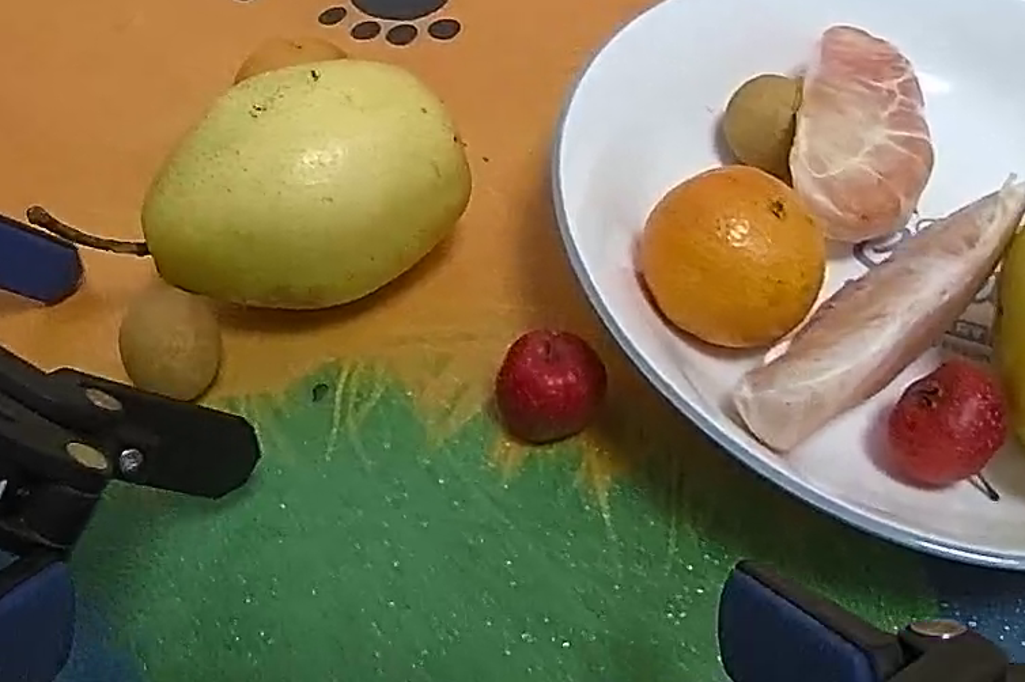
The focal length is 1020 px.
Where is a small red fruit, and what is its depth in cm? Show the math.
Position in the image: (549, 382)
Edge pixels: (544, 444), (556, 330)
Span in the image = √((556 − 544)² + (444 − 330)²) = 115 px
Actual span ≈ 2.5 cm
Distance = focal length × actual span / span in the image = 1020 × 2.5 / 115 = 22.2 cm
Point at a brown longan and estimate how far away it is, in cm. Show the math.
Position in the image: (170, 341)
Edge pixels: (121, 319), (219, 367)
Span in the image = √((219 − 121)² + (367 − 319)²) = 109 px
Actual span ≈ 2.7 cm
Distance = focal length × actual span / span in the image = 1020 × 2.7 / 109 = 25.3 cm
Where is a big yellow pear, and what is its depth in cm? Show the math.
Position in the image: (306, 184)
Edge pixels: (212, 302), (416, 76)
Span in the image = √((416 − 212)² + (302 − 76)²) = 304 px
Actual span ≈ 7.3 cm
Distance = focal length × actual span / span in the image = 1020 × 7.3 / 304 = 24.5 cm
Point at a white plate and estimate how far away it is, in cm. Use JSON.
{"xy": [600, 91], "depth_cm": 25.4}
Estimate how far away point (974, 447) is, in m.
0.18
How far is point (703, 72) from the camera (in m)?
0.27
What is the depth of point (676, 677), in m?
0.19
